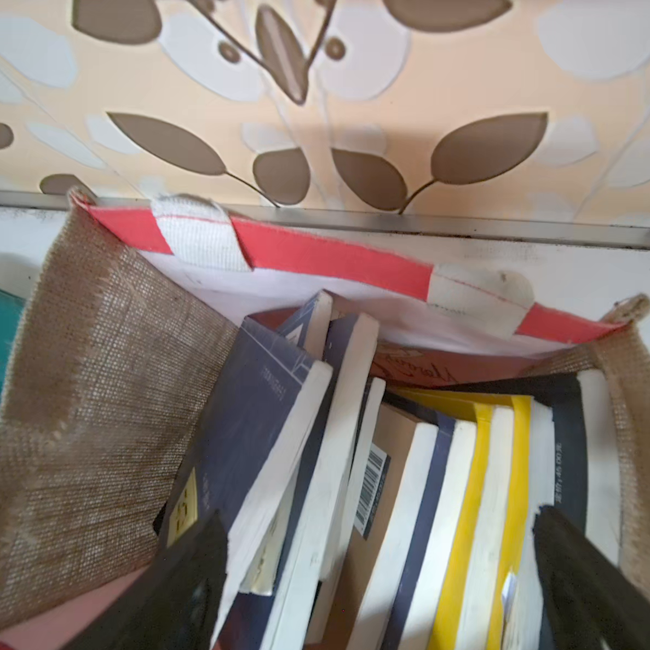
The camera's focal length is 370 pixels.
Operator: how far forward must the claw go to be level with the book at (x=404, y=436)
(in centimetres) Answer in JSON.
Robot: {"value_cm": 8.6}
Operator: In the direction the gripper is pointing, how far off is the yellow label at (x=185, y=510)? (in centimetres) Answer in JSON.
Robot: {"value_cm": 8.1}
Operator: What's the sideways correction so the jaws line up with the book at (x=404, y=436)? (in centimetres) Answer in JSON. Use signs: + is right.
Robot: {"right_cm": 1.6}
